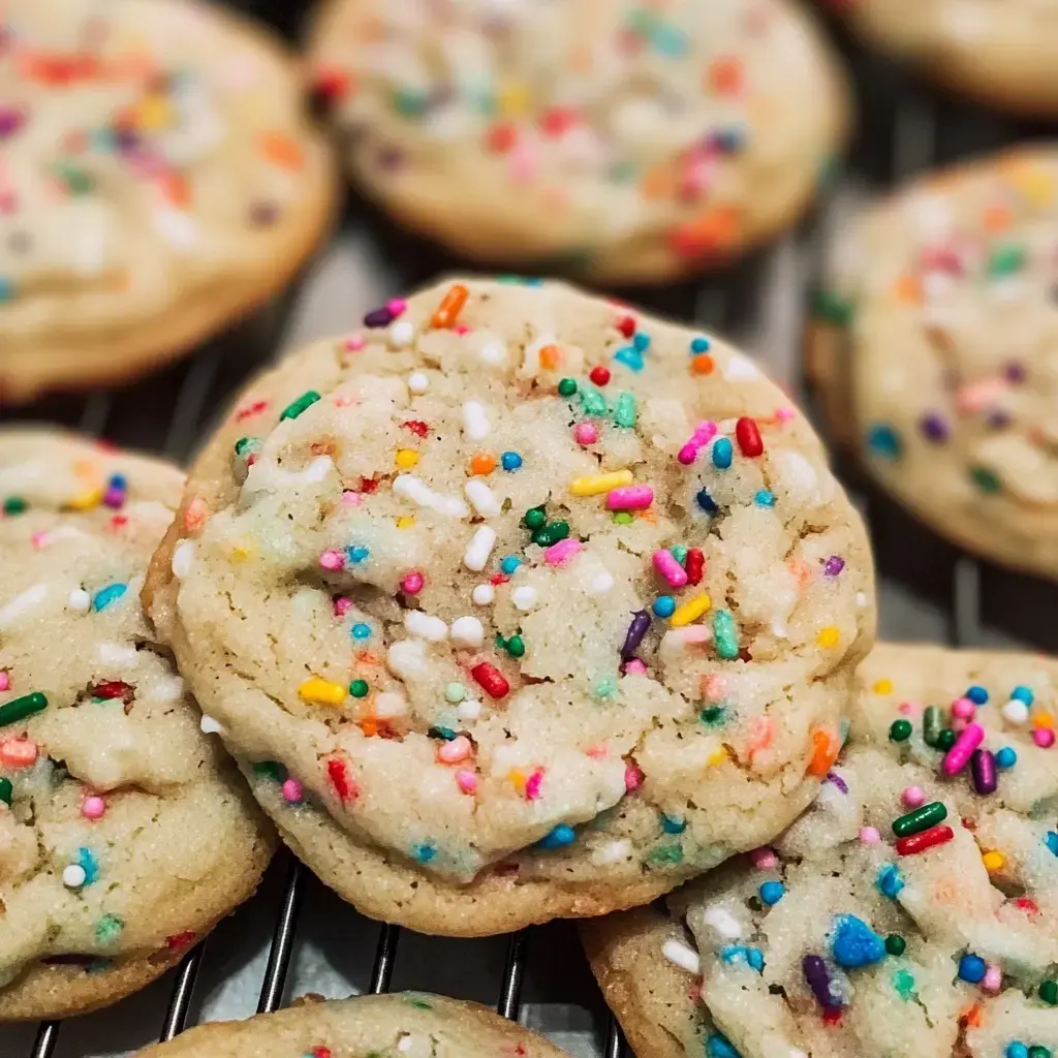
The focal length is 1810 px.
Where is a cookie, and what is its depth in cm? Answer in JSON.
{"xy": [517, 608], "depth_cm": 17.1}
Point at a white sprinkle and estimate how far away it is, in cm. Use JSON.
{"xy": [429, 496], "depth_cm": 17.3}
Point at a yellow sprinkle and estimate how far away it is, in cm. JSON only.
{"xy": [600, 483], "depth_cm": 17.5}
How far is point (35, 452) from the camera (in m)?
0.202
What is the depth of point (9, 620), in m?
0.179
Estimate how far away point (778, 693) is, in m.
0.169
